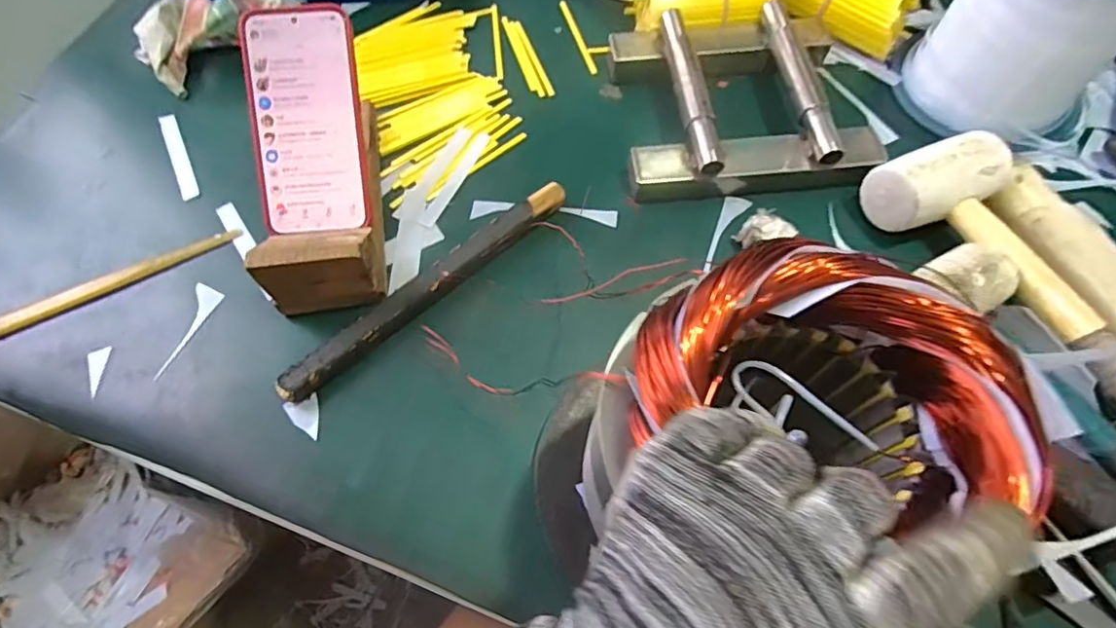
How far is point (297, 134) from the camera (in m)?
0.423
